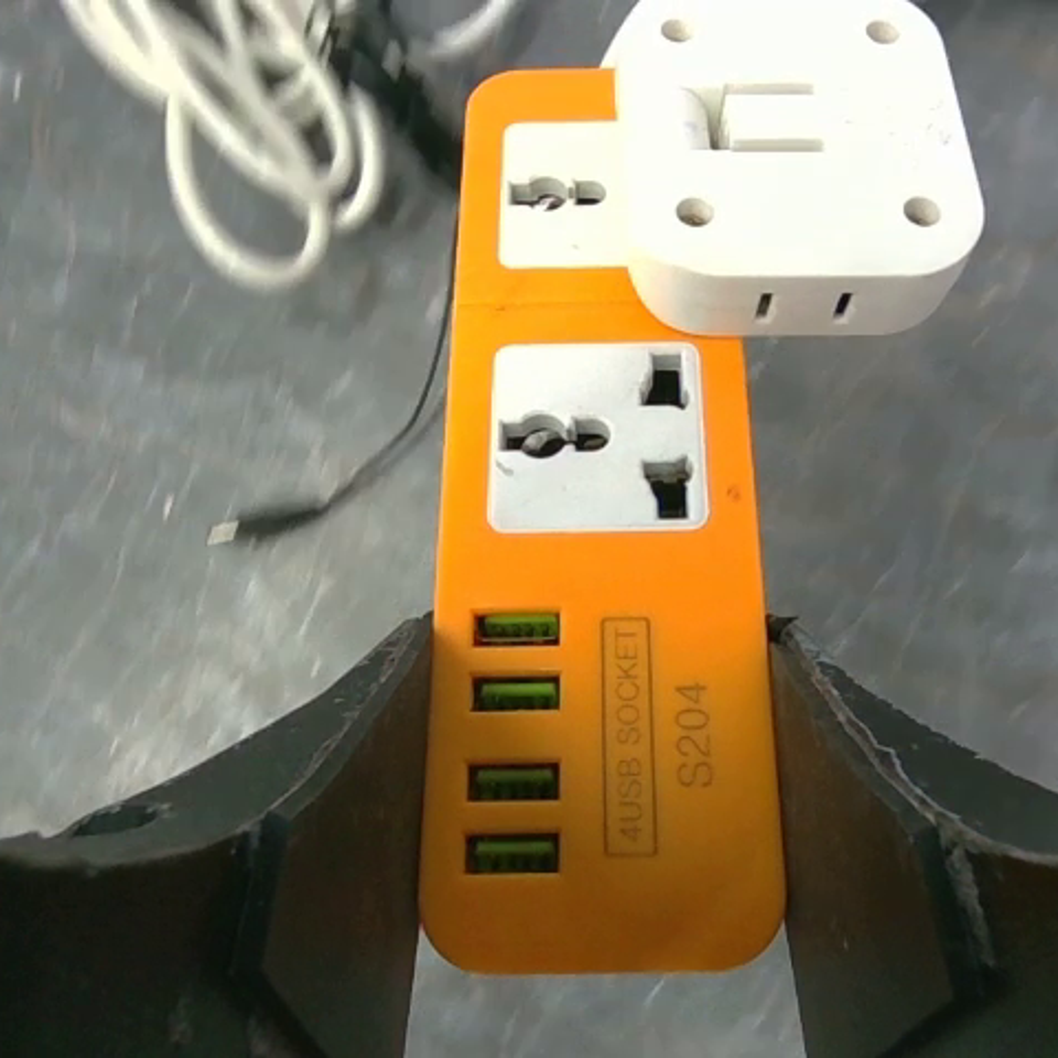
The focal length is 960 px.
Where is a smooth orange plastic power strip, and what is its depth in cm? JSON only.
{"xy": [655, 902], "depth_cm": 12.5}
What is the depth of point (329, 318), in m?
0.314
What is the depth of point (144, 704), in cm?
29.8
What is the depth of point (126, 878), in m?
0.051
